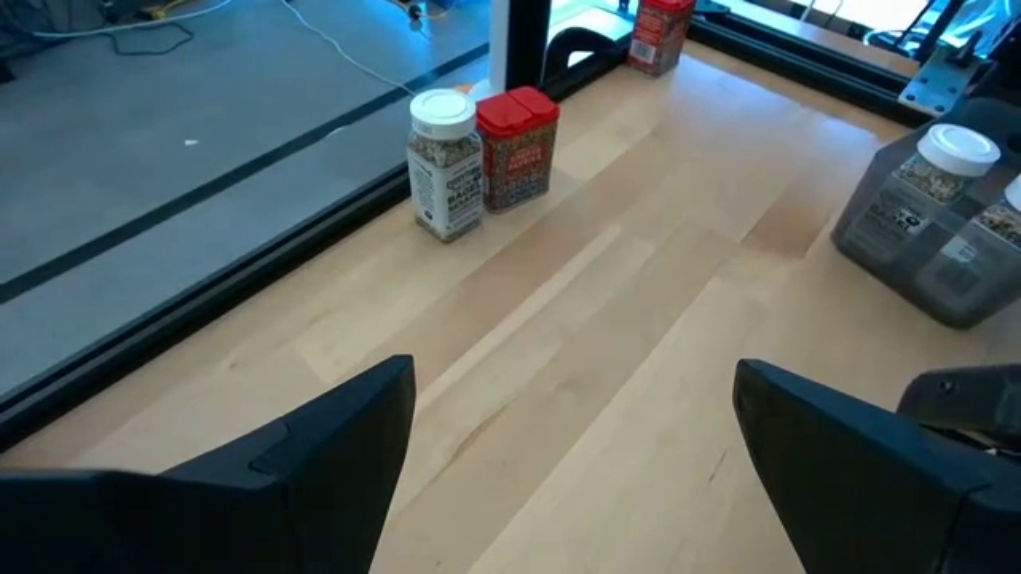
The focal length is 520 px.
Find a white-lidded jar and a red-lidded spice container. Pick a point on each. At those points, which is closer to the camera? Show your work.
White-lidded jar: at (444, 144), depth ≈ 35.3 cm
Red-lidded spice container: at (519, 114), depth ≈ 39.5 cm
Comparison: 35.3 < 39.5
Closer to the camera: white-lidded jar
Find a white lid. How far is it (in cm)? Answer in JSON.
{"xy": [959, 150], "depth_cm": 34.5}
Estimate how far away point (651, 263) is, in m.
0.416
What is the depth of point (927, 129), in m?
0.397
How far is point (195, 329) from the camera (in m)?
0.348
